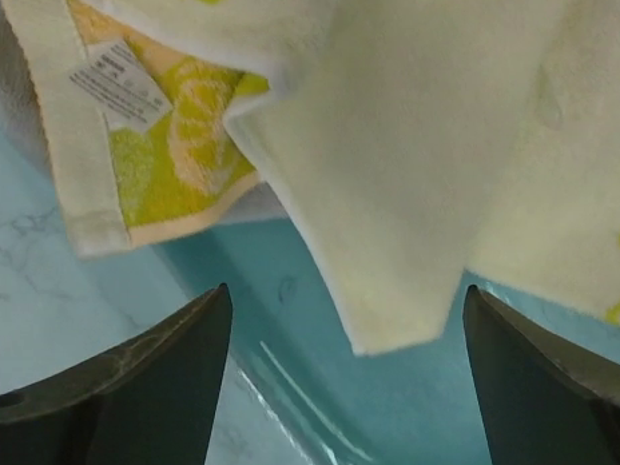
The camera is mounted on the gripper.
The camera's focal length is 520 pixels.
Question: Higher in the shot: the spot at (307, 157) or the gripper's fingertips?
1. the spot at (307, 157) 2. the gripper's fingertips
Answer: 1

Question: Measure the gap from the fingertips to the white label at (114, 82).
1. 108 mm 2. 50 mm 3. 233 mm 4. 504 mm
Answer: 1

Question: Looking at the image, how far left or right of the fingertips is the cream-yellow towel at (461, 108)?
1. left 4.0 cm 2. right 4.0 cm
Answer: 2

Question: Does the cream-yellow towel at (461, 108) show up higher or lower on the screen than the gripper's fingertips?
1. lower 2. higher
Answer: 2

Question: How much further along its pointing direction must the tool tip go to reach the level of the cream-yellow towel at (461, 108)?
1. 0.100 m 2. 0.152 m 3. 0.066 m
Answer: 3

